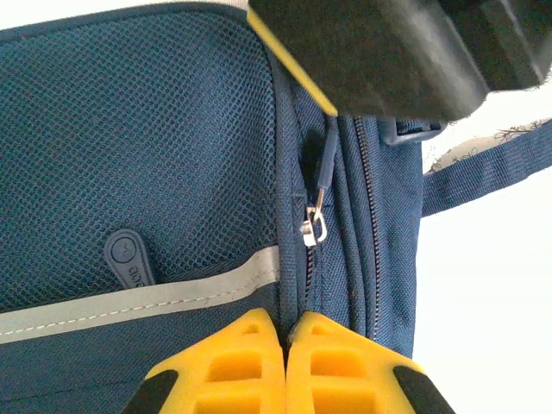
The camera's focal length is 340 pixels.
Measured from the camera, the metal zip slider at pixel 315,227 is 10 cm away.
When the point at 250,285 and the point at 322,72 are compared by camera distance, the farther is the point at 250,285.
In camera coordinates, the point at 279,372 has a depth of 6 cm.
The distance between the lens and the point at 441,34 is 6 cm.
Of the point at 387,57 and the point at 338,259, nearest the camera position is the point at 387,57.
